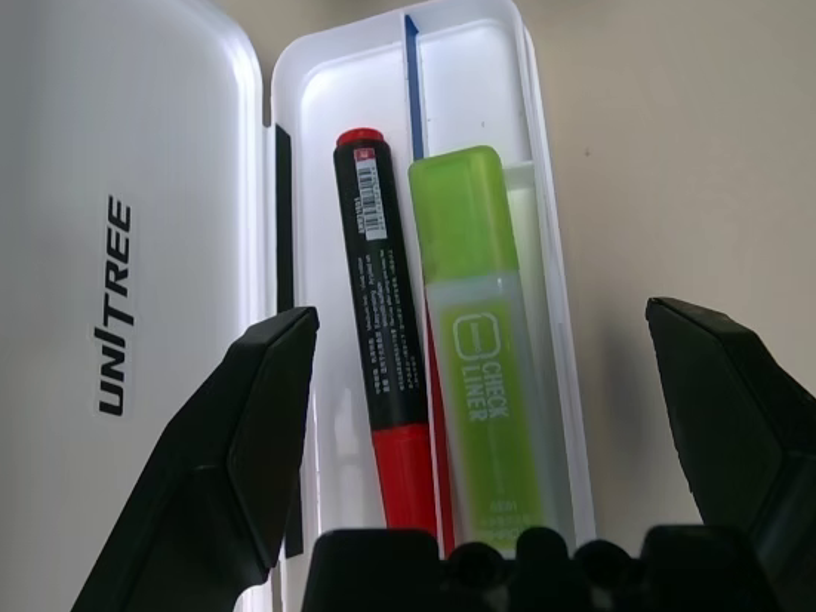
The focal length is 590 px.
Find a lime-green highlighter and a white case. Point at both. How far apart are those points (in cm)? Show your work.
Lime-green highlighter: at (458, 188), depth ≈ 15.6 cm
White case: at (111, 85), depth ≈ 14.8 cm
Offset in the image plane ≈ 9.2 cm
Depth offset = 15.6 − 14.8 = 0.8 cm
Distance = √(offset in the image plane² + depth offset²) = √(9.2² + 0.8²) = 9.2 cm
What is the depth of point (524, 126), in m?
0.181
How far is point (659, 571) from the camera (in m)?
0.063
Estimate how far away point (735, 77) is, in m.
0.168
